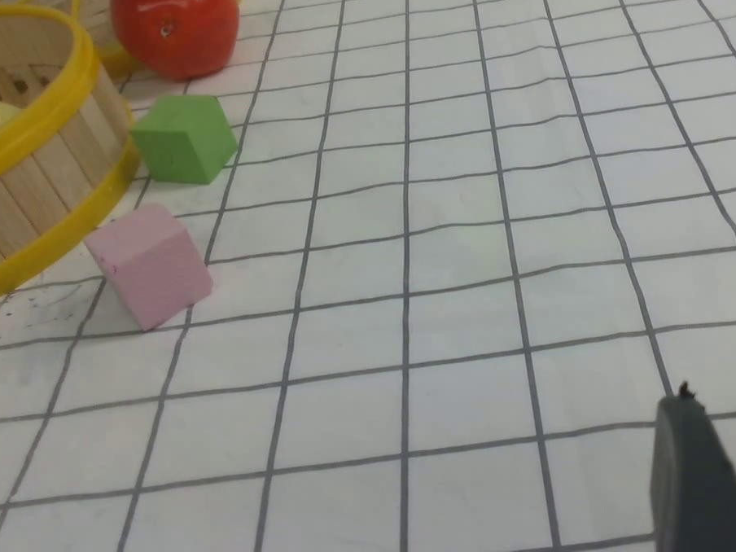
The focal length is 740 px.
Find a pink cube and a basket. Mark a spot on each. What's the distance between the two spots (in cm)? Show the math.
Pink cube: at (148, 257), depth ≈ 30.2 cm
Basket: at (32, 186), depth ≈ 34.4 cm
Difference in the image plane ≈ 8.0 cm
Depth difference = 34.4 - 30.2 = 4.2 cm
Distance = sqrt(difference in the image plane^2 + depth difference^2) = sqrt(8.0^2 + 4.2^2) = 9.0 cm
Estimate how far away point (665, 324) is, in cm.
28.3
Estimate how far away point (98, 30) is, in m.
0.511
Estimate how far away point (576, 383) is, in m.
0.269
